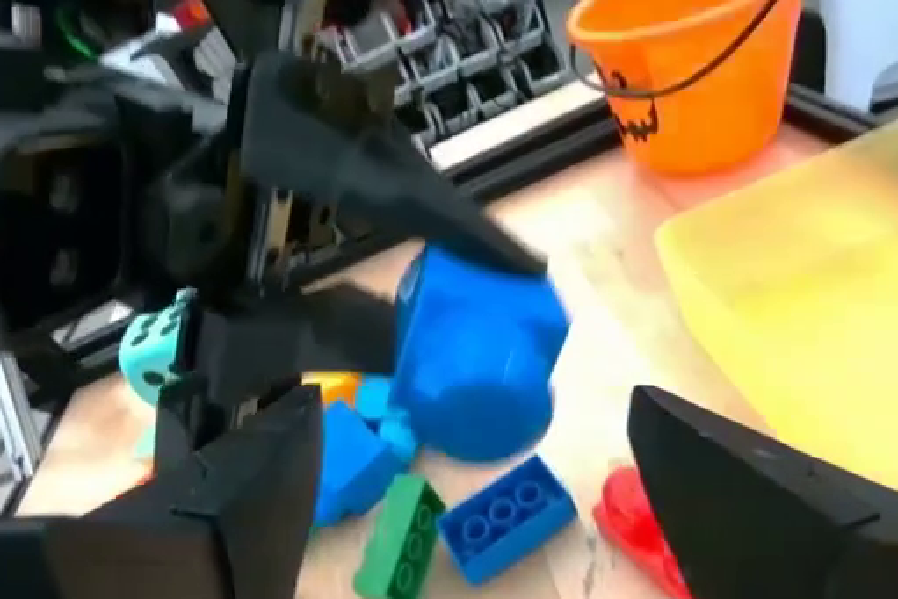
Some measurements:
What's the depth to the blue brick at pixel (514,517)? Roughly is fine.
About 27 cm from the camera.
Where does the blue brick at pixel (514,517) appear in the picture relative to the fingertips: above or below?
The blue brick at pixel (514,517) appears below the fingertips in the picture.
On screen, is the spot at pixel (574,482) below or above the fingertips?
The spot at pixel (574,482) appears below the fingertips in the image.
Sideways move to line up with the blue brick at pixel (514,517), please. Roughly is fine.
Roughly 3 cm right for the blue brick at pixel (514,517).
